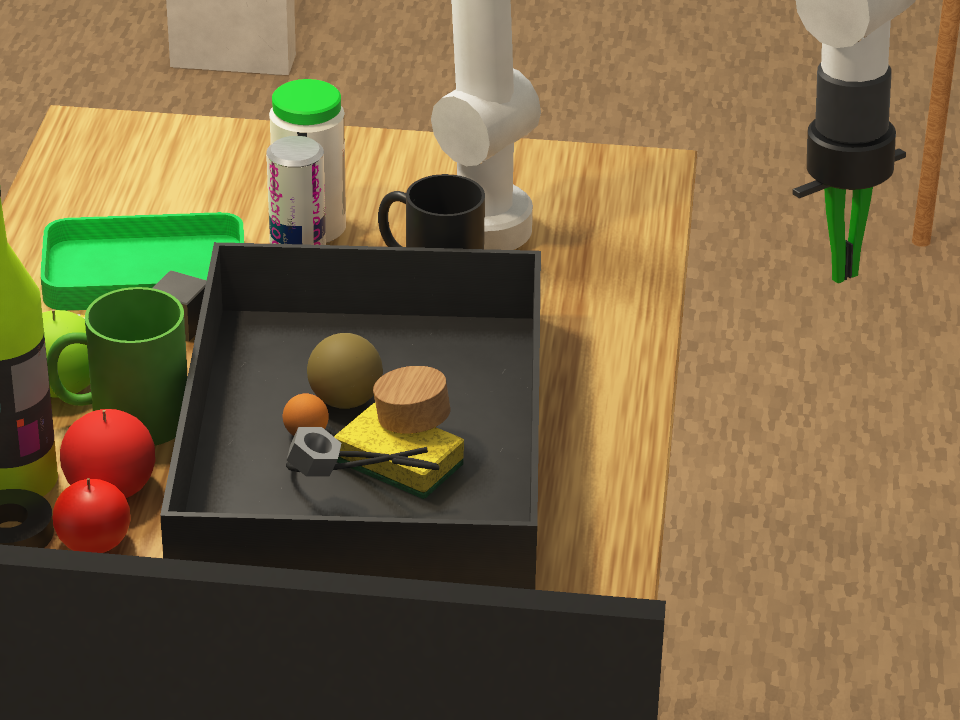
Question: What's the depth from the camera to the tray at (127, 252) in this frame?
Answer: 8.4 ft

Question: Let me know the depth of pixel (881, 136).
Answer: 7.3 ft

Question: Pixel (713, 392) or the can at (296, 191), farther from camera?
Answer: pixel (713, 392)

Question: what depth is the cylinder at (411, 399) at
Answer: 7.4 ft

